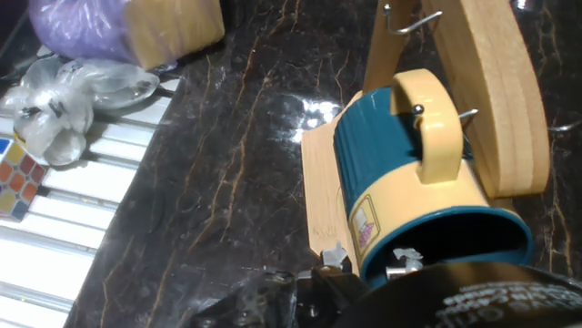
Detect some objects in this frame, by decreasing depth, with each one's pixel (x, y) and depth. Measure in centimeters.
- yellow sponge: [160, 32]; 39.9 cm
- clear plastic bag: [147, 34]; 39.3 cm
- purple plastic bag: [70, 28]; 38.5 cm
- rubik's cube: [21, 176]; 36.3 cm
- clear plastic bag: [52, 106]; 35.9 cm
- white slatted rack: [46, 257]; 35.5 cm
- teal and yellow mug: [406, 181]; 18.7 cm

